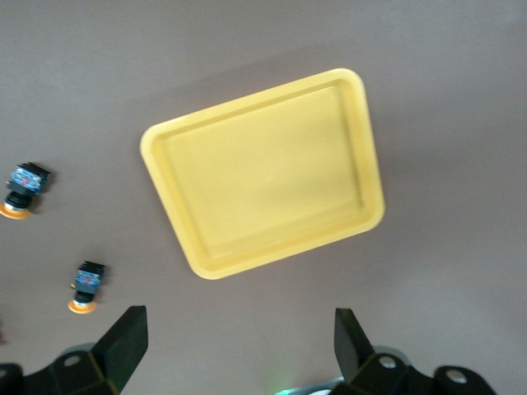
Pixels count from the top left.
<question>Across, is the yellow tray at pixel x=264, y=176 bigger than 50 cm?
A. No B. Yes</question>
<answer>A</answer>
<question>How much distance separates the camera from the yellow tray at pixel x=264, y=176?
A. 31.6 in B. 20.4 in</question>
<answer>B</answer>
